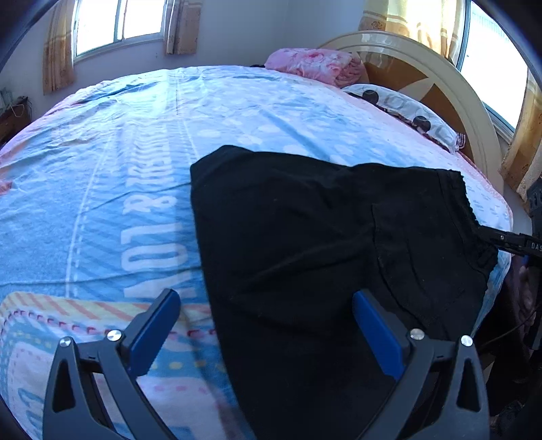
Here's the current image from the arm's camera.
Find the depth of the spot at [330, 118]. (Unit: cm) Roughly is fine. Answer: 37 centimetres
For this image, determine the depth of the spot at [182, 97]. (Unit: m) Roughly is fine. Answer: 0.36 metres
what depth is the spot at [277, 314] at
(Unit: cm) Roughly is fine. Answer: 10 centimetres
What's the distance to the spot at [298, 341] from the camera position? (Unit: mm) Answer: 96 millimetres
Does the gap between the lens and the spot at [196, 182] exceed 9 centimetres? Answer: Yes
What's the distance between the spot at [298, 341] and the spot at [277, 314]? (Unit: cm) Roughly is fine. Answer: 2 centimetres
